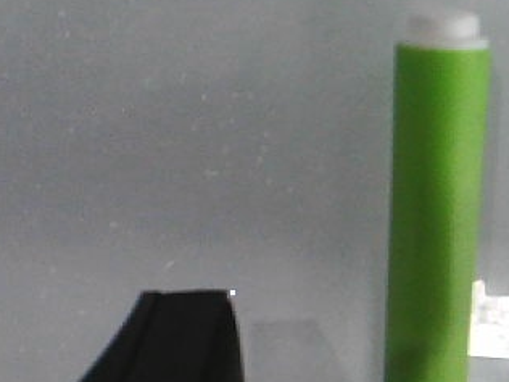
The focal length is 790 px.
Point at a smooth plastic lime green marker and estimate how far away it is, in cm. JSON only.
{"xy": [443, 50], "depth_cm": 13.1}
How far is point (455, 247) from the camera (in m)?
0.14
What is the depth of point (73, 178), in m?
0.15
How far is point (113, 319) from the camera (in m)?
0.15
